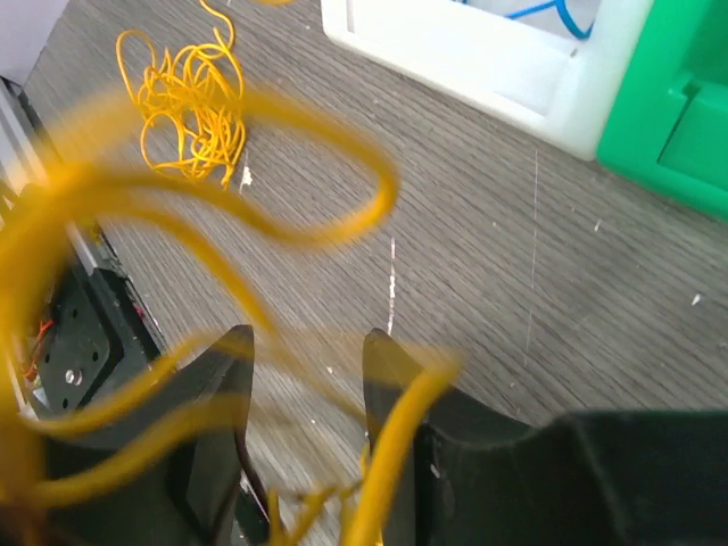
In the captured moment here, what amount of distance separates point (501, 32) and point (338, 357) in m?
0.131

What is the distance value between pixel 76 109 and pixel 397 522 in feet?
1.329

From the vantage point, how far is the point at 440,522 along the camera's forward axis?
62 mm

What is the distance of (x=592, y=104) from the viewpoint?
0.441 ft

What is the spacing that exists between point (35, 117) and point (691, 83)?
0.484 m

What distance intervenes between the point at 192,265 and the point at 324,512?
0.475 ft

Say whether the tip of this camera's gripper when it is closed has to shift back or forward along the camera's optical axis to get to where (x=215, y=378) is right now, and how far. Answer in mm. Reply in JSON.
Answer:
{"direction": "back", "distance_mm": 50}

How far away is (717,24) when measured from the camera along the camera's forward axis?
0.114 m

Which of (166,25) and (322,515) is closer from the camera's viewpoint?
(322,515)

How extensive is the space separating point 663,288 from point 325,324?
0.122 m

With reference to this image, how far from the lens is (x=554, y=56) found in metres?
0.139

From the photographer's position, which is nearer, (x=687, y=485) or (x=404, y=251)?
(x=687, y=485)

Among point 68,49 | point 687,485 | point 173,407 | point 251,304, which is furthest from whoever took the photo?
point 68,49

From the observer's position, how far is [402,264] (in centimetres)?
20.0

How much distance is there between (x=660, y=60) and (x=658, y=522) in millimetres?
117

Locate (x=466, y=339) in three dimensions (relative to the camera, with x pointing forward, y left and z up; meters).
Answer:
(0.182, -0.037, -0.024)

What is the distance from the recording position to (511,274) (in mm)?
178

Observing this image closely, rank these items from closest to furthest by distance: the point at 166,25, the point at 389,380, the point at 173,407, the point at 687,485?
the point at 687,485, the point at 173,407, the point at 389,380, the point at 166,25

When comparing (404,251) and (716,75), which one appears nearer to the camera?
(716,75)

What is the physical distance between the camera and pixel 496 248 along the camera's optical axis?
0.183 meters

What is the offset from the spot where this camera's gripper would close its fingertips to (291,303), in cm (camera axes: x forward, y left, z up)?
(7.7, 1.5, 0.6)

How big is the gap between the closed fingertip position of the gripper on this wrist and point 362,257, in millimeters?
70

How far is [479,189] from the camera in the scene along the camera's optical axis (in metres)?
0.190

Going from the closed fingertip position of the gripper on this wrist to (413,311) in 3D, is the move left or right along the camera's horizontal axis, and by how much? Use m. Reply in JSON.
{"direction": "right", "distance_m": 0.037}

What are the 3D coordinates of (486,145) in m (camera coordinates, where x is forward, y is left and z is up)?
(0.192, -0.046, 0.048)

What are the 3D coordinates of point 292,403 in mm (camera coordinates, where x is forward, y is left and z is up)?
(214, 32, -57)

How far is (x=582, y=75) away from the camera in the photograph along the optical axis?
133 millimetres
